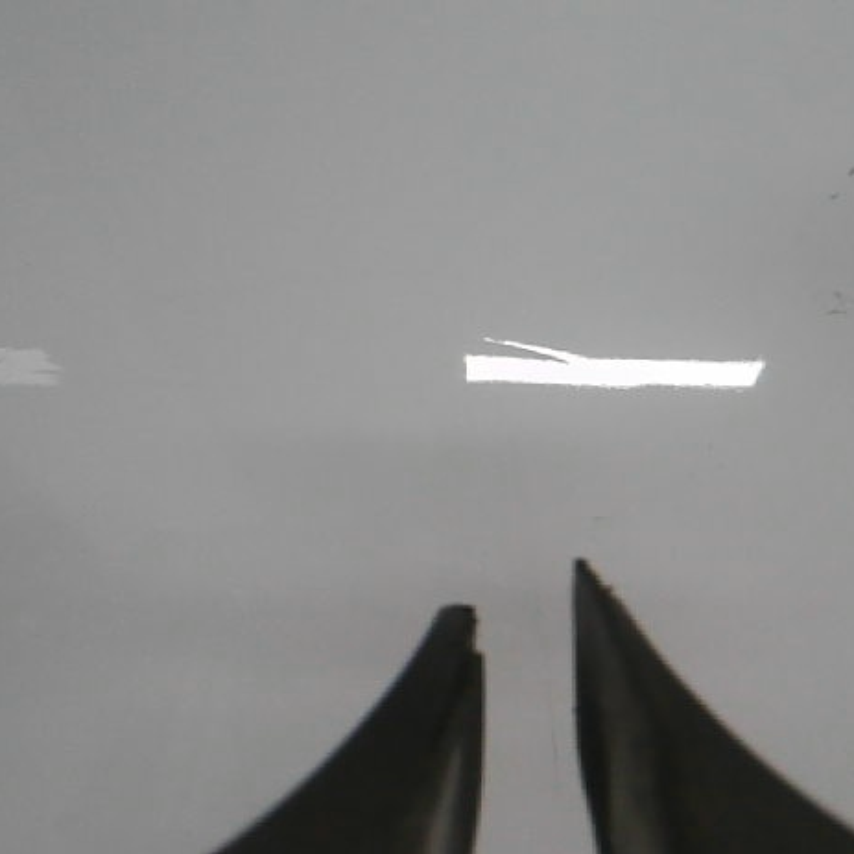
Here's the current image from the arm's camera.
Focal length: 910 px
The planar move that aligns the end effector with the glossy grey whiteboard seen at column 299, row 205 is 9.7 cm left and 2.1 cm up.
